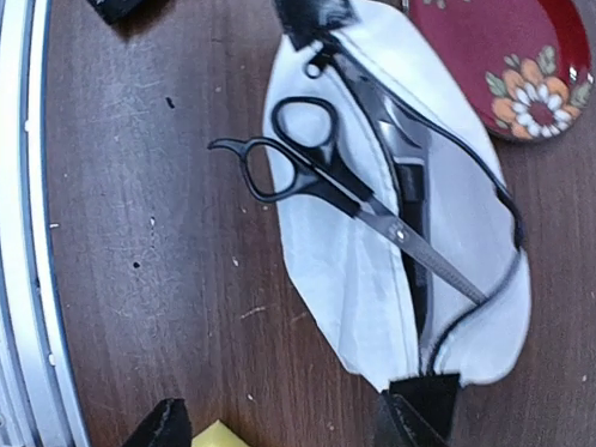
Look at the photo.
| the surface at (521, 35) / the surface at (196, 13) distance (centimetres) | 23 |
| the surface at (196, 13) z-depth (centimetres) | 23 |
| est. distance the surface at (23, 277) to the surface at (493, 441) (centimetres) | 36 |
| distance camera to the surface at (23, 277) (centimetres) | 23 |
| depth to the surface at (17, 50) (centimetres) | 22 |
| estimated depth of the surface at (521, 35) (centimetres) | 24 |
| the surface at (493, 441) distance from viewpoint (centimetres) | 26 |
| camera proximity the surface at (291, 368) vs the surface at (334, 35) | surface at (334, 35) |
